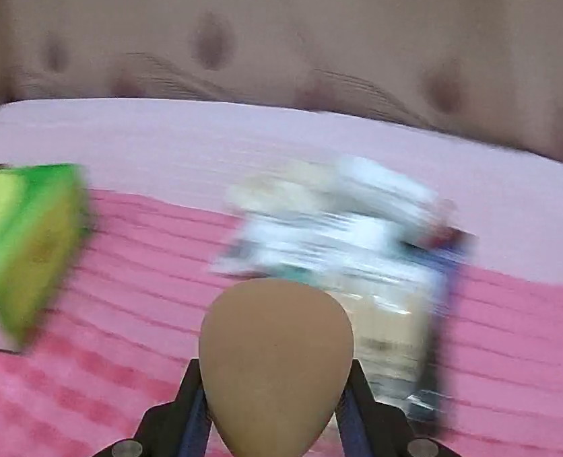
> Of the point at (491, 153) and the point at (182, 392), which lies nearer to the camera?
The point at (182, 392)
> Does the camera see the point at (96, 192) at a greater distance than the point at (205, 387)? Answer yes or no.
Yes
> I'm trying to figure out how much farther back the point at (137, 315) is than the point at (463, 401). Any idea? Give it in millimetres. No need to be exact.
Approximately 49 millimetres
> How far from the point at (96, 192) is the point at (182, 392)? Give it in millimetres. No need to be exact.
Approximately 310 millimetres
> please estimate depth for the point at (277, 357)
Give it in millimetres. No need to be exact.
Approximately 98 millimetres
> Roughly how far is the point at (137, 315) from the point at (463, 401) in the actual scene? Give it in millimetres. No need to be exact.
Approximately 202 millimetres
